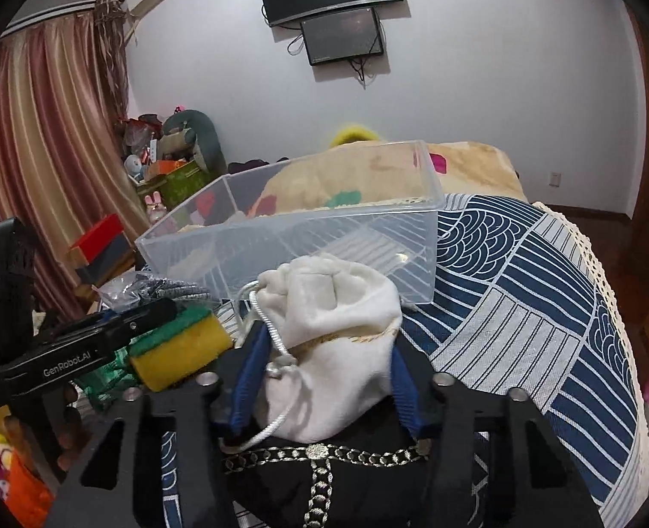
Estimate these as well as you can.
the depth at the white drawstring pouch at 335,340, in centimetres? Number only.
10.2

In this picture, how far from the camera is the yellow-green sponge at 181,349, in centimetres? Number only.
13.7

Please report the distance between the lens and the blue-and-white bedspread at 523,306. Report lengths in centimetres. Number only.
12.6

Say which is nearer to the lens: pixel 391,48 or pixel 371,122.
pixel 391,48

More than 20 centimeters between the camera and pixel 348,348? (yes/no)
no

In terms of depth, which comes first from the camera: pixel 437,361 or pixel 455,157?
pixel 437,361

